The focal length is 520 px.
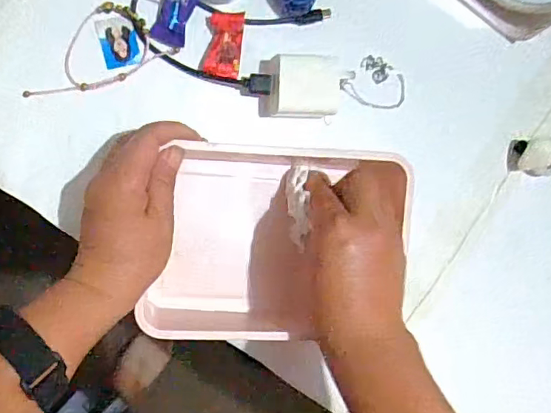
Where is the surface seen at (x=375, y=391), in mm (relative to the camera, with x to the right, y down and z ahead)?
(59, 114, 330)

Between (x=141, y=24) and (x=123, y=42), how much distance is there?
0.75 inches

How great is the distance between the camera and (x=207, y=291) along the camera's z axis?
0.426m

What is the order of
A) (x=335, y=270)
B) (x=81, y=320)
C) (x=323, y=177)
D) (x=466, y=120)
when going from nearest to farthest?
(x=81, y=320) → (x=335, y=270) → (x=323, y=177) → (x=466, y=120)

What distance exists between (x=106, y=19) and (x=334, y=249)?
238mm

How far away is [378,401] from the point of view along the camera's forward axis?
32.6 cm

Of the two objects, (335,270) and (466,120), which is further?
(466,120)

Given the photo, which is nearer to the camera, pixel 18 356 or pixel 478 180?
pixel 18 356

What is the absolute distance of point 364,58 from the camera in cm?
46.0

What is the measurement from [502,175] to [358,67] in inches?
6.55

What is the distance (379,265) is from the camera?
374mm

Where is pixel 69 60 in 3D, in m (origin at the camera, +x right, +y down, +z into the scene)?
(-0.155, -0.111, 0.380)

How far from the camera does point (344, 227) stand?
36.4 cm

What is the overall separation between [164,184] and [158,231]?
34 mm

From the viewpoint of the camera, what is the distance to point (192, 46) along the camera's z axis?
15.94 inches

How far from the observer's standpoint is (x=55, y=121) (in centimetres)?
38.1

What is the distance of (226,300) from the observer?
1.397 feet

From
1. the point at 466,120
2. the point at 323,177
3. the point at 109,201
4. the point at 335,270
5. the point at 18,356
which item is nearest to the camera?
the point at 18,356

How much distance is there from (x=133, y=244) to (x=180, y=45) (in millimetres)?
169

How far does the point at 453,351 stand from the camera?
2.081ft

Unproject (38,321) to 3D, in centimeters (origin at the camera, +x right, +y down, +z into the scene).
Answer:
(-13.4, 6.5, 27.4)

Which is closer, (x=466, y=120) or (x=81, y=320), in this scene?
(x=81, y=320)

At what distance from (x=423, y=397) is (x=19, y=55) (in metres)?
0.362
